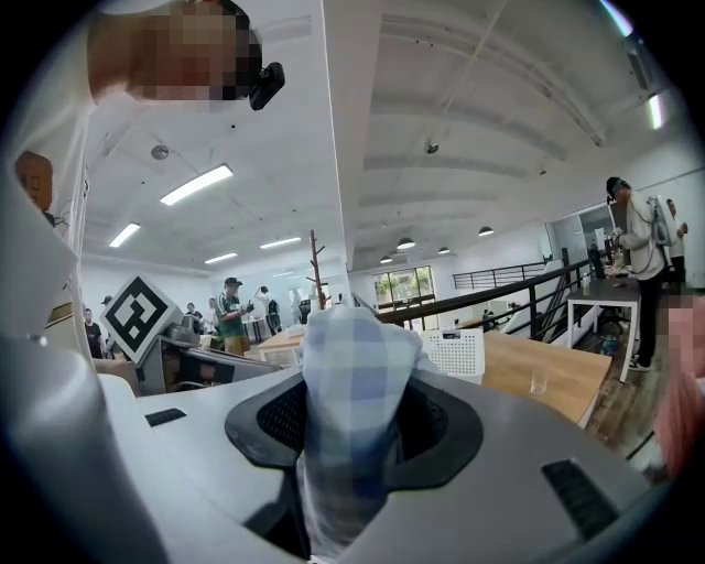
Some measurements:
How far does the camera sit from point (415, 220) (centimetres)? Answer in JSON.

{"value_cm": 580.3}

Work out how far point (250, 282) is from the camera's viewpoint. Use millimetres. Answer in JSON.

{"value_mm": 5047}

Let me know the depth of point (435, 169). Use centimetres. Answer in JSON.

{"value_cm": 330.1}

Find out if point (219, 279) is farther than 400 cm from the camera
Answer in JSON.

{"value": true}

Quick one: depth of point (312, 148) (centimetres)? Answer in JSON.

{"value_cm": 232.9}

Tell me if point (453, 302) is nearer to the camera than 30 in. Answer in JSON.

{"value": false}

